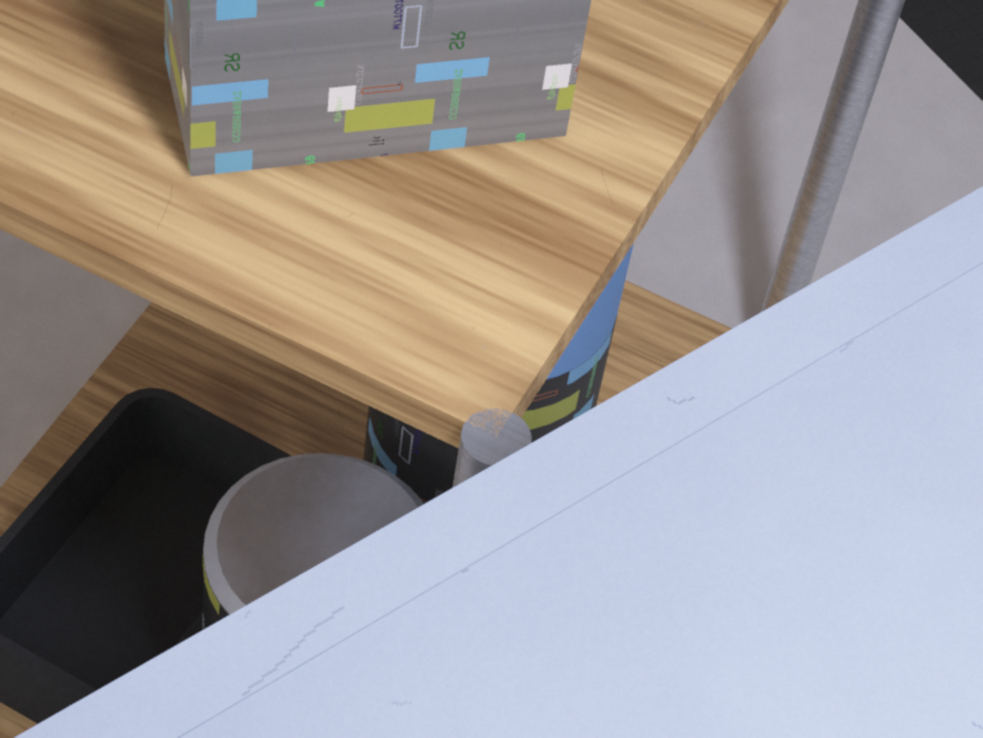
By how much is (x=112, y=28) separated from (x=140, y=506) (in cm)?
32.1

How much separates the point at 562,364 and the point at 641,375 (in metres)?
0.203

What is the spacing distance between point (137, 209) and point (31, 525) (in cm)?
30.1

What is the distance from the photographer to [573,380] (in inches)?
28.00

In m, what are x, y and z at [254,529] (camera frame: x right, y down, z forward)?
(-0.074, 0.050, 0.705)

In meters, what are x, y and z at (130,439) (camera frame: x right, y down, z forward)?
(-0.133, 0.026, 0.831)

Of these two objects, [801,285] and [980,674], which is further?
[801,285]

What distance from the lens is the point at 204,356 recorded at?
0.882m

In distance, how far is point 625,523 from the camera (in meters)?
0.305

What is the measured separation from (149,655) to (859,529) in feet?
1.715

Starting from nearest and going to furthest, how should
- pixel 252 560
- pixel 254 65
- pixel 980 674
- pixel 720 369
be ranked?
pixel 980 674 → pixel 720 369 → pixel 254 65 → pixel 252 560

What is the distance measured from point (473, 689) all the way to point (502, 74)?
25.1 cm

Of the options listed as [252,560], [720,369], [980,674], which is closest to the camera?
[980,674]

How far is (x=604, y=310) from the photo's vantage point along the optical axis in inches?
27.32

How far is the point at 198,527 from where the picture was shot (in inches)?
32.70

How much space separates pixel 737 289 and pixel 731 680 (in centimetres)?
66.1

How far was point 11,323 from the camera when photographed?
2.936ft

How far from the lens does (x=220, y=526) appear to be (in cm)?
70.5

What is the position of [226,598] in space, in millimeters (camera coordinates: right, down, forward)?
(-81, 70, 692)

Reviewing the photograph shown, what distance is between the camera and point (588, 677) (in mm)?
289

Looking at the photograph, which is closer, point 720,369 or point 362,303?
point 720,369

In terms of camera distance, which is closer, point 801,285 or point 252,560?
point 252,560

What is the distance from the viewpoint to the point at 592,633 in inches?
11.55
